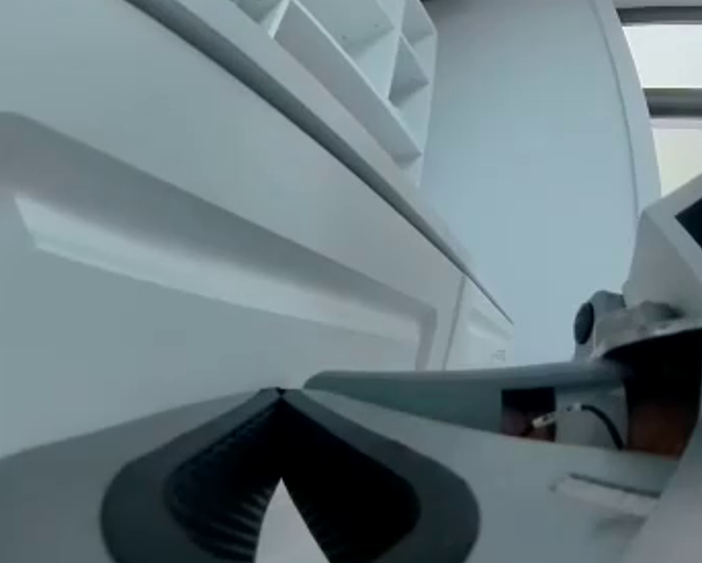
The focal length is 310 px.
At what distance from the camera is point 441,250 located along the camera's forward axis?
259mm

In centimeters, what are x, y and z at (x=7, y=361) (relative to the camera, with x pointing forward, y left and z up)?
(5.7, 10.0, -2.9)

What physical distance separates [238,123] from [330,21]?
1.090 meters

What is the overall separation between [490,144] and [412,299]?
4.320 ft

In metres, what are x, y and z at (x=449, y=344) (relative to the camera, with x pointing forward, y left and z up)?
(0.298, -0.094, -0.061)

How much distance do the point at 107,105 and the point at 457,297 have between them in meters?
0.309

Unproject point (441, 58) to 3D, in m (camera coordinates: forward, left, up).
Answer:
(1.462, -0.551, 1.200)

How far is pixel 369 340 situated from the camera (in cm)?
17.6

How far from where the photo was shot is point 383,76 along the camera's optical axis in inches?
32.45

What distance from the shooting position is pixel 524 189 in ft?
3.761

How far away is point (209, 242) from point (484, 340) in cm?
46.9

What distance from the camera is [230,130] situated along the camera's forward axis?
9.9cm

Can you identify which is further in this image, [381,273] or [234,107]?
[381,273]

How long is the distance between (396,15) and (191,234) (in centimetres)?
119.4

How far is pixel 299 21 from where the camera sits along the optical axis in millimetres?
546

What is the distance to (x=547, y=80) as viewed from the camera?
1152 millimetres

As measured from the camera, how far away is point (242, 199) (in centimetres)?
10.8

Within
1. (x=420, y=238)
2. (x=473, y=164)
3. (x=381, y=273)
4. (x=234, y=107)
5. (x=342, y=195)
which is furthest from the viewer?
(x=473, y=164)

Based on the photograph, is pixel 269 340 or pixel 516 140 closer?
pixel 269 340

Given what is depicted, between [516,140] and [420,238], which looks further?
[516,140]

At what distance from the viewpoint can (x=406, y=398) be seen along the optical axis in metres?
0.093

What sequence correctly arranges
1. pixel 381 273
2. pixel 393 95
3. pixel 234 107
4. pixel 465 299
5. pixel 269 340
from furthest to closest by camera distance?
1. pixel 393 95
2. pixel 465 299
3. pixel 381 273
4. pixel 269 340
5. pixel 234 107

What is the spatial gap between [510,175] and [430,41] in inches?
26.05
